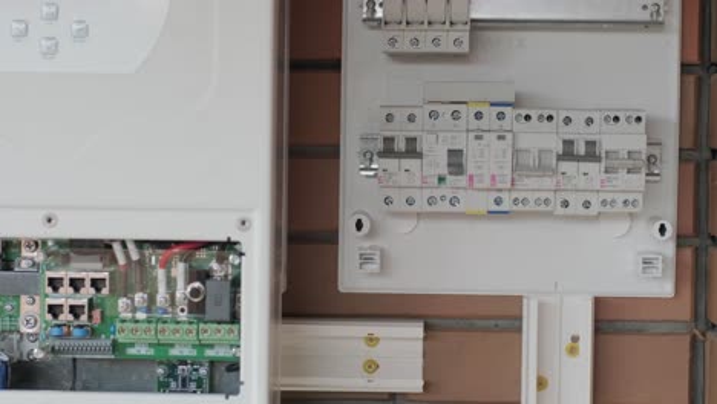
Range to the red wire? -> 90.4 centimetres
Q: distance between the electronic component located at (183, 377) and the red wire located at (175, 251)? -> 10.1 centimetres
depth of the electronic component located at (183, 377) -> 91.0 centimetres
